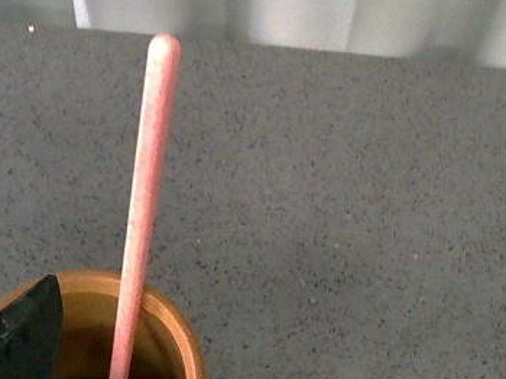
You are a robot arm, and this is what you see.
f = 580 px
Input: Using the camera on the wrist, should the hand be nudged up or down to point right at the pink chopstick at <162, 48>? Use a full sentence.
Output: Seen from the hand camera, aiming at the pink chopstick at <162, 48> calls for a shift up.
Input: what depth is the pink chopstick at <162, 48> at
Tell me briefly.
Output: The depth of the pink chopstick at <162, 48> is 15.2 cm.
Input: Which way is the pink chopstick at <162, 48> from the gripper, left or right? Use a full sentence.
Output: Relative to my fingers, the pink chopstick at <162, 48> is on my left.
